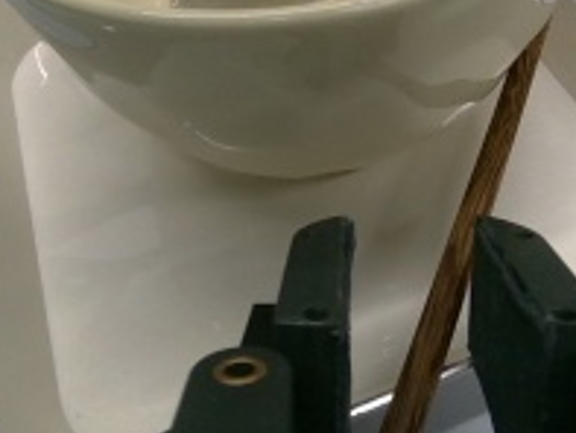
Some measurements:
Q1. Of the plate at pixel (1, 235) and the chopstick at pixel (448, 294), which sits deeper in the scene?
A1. The plate

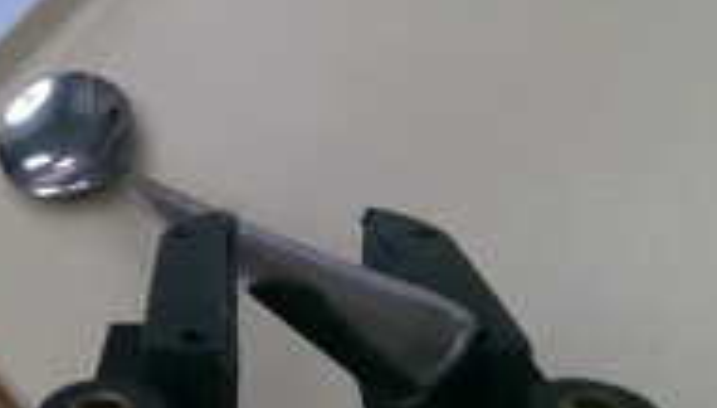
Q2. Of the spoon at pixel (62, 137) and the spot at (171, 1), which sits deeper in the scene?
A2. The spot at (171, 1)

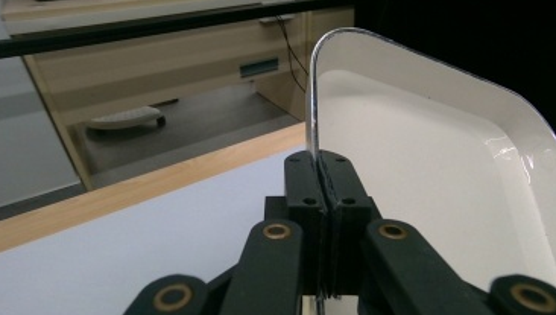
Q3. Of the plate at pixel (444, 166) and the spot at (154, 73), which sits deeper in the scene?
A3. The spot at (154, 73)

